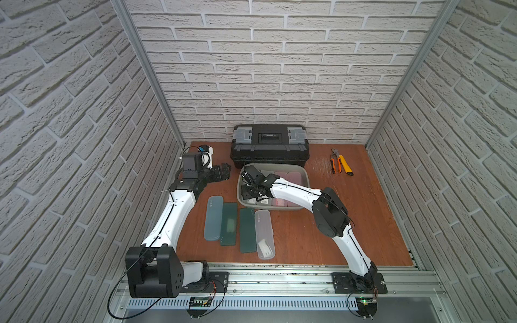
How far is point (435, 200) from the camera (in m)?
0.776
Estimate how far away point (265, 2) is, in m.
0.712
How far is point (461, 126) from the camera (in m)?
0.665
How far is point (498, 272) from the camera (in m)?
0.564
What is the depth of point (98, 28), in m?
0.633
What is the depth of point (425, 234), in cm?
82.3
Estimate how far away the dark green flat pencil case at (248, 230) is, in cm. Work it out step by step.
Physical size ≈ 19.7 cm
Endpoints: (247, 208), (248, 252)
Size in the image = √((248 − 247)² + (252 − 208)²) = 44 px
Focal length ≈ 200 px
Depth = focal length × physical size ÷ size in the image = 200 × 19.7 ÷ 44 = 89.5 cm
